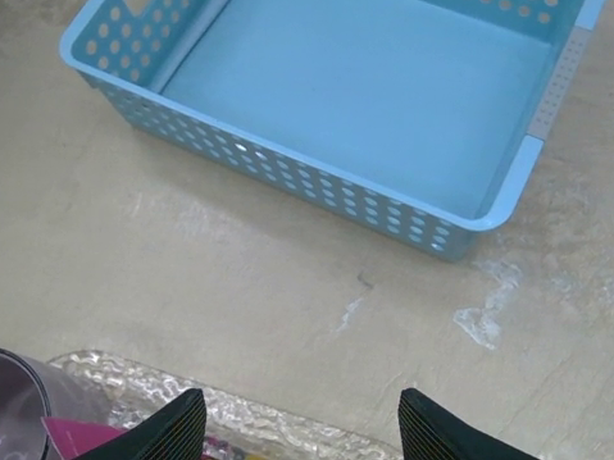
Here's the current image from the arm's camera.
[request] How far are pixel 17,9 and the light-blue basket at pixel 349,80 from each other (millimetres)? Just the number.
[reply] 300
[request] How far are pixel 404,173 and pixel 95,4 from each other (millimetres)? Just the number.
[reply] 233
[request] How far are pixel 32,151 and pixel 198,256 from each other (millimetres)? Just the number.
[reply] 165
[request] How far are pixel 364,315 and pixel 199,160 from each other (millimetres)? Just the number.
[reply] 168
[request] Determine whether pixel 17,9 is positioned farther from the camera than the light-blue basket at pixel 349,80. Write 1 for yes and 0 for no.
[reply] 1
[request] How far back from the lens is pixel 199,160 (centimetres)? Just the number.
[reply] 41.5
